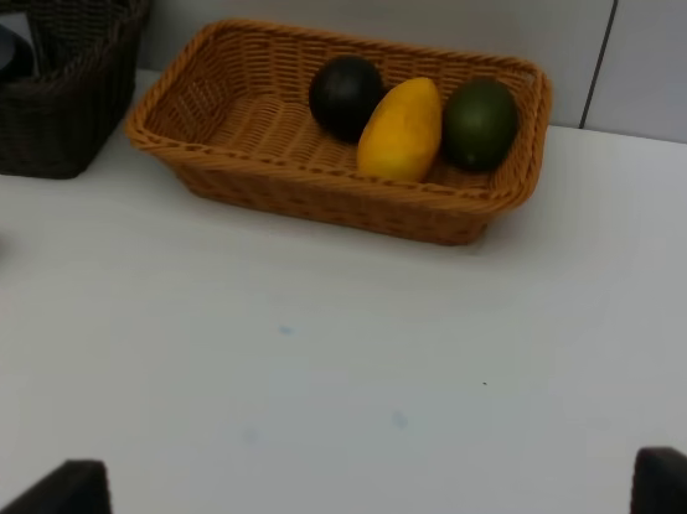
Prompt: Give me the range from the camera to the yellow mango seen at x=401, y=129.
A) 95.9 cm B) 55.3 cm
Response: B

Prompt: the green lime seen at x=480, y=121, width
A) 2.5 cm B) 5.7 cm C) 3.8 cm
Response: B

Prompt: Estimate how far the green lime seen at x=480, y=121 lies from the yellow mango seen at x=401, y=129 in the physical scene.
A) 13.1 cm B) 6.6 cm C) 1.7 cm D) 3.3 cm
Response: B

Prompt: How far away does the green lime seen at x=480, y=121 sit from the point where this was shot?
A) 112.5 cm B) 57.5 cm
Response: B

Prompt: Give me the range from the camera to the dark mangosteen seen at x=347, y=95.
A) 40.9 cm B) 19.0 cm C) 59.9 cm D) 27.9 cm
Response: C

